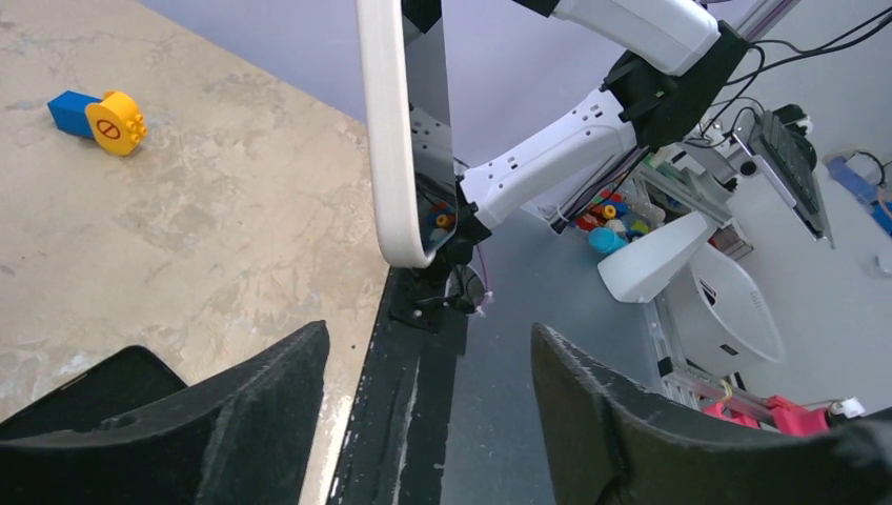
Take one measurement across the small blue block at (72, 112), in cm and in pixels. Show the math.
True size ≈ 4.3 cm
Opposite edges: (67, 132), (77, 93)
Apparent size = sqrt((77 - 67)^2 + (132 - 93)^2) = 40 px
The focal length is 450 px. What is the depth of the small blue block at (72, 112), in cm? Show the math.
Depth = focal length * true size / apparent size = 450 * 4.3 / 40 = 48.4 cm
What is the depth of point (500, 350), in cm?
62.2
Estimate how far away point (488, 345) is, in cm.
61.6
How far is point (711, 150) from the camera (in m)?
0.76
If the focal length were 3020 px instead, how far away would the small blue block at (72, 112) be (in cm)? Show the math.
Depth = focal length * true size / apparent size = 3020 * 4.3 / 40 = 324.6 cm
